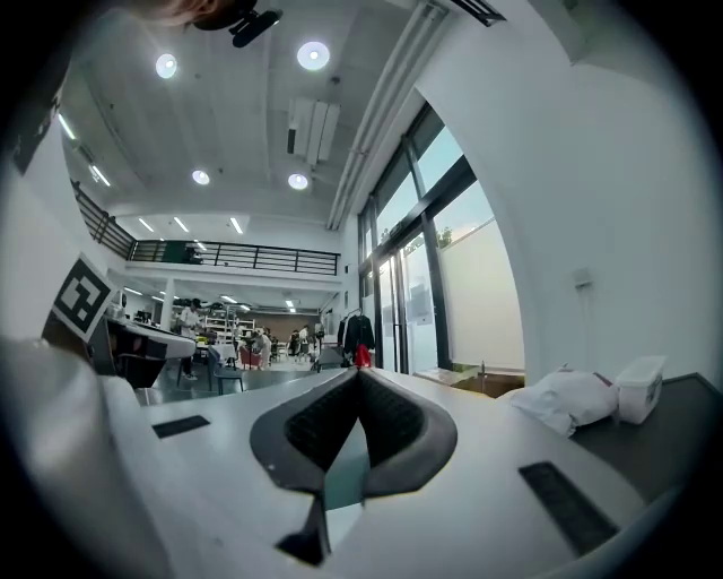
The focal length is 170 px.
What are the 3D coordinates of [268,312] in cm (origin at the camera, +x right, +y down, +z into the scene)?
(-375.5, 113.1, 647.8)

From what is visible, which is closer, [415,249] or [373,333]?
[415,249]

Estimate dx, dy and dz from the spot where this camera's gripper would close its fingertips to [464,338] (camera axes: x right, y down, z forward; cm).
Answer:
(99.6, 45.3, 132.5)

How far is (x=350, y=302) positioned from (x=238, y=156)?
5458mm

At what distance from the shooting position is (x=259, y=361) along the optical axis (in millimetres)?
4477

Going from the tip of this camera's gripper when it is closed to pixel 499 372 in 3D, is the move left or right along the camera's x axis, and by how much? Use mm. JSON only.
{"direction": "right", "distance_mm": 1108}

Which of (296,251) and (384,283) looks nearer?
(384,283)

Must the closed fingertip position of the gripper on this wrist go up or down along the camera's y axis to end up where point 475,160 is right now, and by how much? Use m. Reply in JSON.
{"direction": "up", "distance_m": 1.039}

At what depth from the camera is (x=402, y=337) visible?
7.536 feet

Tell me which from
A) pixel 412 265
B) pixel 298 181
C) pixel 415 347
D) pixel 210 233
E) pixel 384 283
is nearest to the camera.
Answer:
pixel 415 347

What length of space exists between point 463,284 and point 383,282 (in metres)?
1.739

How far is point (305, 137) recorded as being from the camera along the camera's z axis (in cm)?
312.1

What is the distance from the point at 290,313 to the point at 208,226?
5083 mm

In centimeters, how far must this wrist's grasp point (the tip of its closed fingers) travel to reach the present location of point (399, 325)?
243.7

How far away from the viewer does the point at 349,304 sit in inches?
162.86

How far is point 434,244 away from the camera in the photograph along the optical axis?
1.900 m

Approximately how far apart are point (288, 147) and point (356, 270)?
3261 mm

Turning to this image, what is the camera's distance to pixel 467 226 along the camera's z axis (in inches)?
58.74

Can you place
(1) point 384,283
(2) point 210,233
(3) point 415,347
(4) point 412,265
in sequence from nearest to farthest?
(3) point 415,347 < (4) point 412,265 < (1) point 384,283 < (2) point 210,233

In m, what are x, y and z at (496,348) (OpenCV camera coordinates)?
(1.098, 0.514, 1.117)

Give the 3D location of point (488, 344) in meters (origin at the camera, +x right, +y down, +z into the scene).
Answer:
(1.073, 0.495, 1.192)

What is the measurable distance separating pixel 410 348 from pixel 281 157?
5731mm

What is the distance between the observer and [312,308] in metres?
6.748

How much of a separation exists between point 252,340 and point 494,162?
626.6cm

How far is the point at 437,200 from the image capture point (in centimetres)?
180.7

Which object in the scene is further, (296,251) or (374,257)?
(296,251)

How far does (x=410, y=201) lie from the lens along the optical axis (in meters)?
2.467
